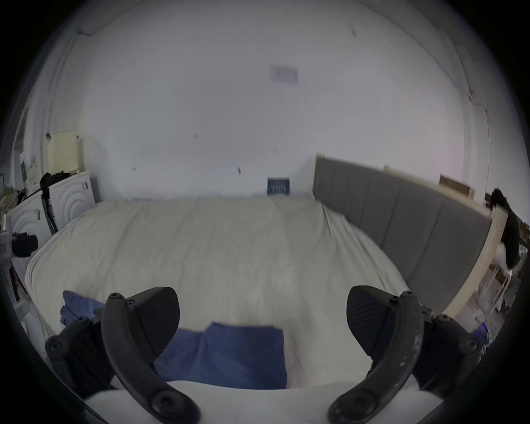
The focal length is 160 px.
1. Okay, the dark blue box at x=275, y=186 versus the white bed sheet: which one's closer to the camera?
white bed sheet
